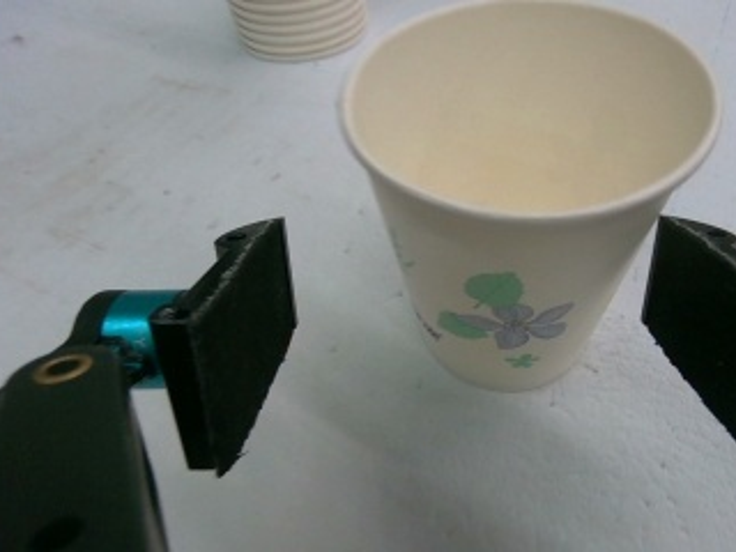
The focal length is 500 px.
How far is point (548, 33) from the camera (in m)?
0.114
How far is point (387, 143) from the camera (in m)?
0.114
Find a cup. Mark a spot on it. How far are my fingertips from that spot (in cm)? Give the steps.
Where the fingertips would meet: at (469, 304), depth: about 11.2 cm
Cup: at (530, 109), depth: about 12.7 cm
Ahead = object depth - fingertip depth = 12.7 - 11.2 = 1.5 cm
Right of the fingertips: about 1.7 cm
Down from the fingertips: about -4.9 cm
Distance = sqrt(ahead^2 + right^2 + down^2) = sqrt(1.5^2 + 1.7^2 + (-4.9)^2) = 5.4 cm
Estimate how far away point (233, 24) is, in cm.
29.1
